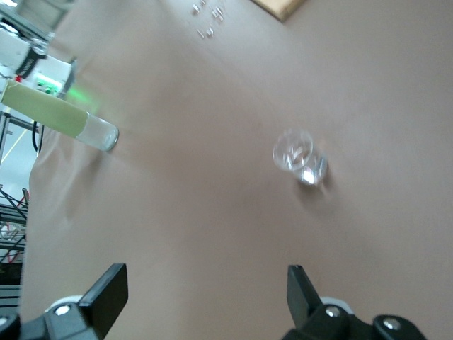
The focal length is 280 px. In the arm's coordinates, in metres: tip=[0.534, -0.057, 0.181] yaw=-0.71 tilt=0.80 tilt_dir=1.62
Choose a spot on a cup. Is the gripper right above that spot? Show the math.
Cup: at (296, 156)
Going straight down, the gripper lands at: (315, 280)
Gap right in the image ≈ -0.002 m
Gap up in the image ≈ 0.155 m
Image right, in the arm's axes = (cos(yaw), sin(yaw)) = (cos(-0.71), sin(-0.71)) = (0.758, -0.652)
Image up, in the arm's axes = (-sin(yaw), cos(yaw)) = (0.652, 0.758)
Move = gap right × image right + gap up × image up = -0.002 × (0.758, -0.652) + 0.155 × (0.652, 0.758) = (0.100, 0.119) m
New position = tip + move = (0.534, -0.057) + (0.100, 0.119) = (0.634, 0.062) m
Distance to move = √(0.100² + 0.119²) = 0.155 m
Lined up (within 0.02 m)? 0.155 ≥ 0.02, so no
